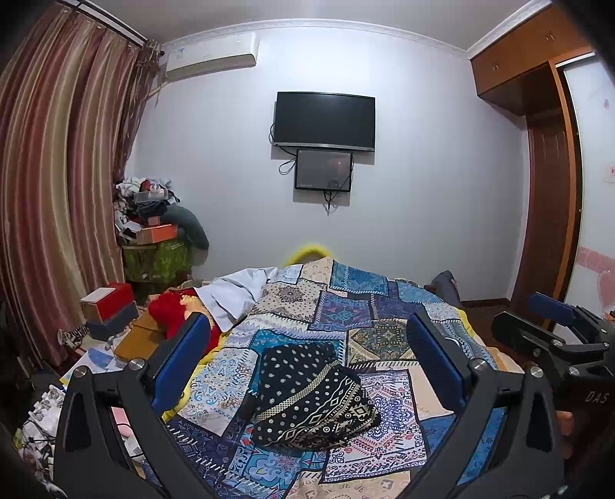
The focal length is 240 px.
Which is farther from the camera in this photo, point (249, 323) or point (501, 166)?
point (501, 166)

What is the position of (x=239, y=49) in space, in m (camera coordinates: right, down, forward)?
(-0.546, -1.589, 1.336)

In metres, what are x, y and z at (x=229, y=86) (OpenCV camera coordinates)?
(-0.649, -1.342, 1.549)

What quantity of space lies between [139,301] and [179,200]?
903 millimetres

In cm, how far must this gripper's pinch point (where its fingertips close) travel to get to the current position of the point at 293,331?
60.4

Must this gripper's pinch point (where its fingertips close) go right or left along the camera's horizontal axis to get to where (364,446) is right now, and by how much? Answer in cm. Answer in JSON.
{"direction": "right", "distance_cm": 9.9}

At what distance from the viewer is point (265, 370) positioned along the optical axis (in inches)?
17.43

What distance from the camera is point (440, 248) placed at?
5.850 ft

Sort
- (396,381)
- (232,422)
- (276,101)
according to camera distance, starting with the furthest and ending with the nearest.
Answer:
1. (276,101)
2. (396,381)
3. (232,422)

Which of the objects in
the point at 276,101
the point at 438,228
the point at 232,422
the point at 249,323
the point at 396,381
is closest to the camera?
the point at 232,422

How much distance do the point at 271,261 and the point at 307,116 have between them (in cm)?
116.3

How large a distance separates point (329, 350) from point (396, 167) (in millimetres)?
1539

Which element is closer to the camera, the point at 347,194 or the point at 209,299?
the point at 209,299

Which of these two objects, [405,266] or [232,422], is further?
[405,266]

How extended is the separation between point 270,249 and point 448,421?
167.4 centimetres

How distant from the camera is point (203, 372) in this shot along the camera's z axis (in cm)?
43.3

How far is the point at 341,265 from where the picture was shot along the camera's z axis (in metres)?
1.10

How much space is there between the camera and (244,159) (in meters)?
1.69

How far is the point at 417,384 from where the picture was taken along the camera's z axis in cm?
43.3

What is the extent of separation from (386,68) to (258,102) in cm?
110.6

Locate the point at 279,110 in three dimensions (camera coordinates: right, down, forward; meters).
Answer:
(-0.205, -1.016, 1.536)

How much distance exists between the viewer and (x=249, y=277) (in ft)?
3.40

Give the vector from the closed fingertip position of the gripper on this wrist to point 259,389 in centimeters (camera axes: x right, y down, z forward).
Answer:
(-9.5, 24.9, 27.2)

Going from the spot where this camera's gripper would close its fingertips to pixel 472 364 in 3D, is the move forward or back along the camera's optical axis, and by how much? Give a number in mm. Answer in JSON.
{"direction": "back", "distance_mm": 65}

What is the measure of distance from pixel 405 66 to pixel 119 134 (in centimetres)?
249.2

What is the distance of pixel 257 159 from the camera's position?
1.69 m

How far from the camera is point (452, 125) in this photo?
1.54 metres
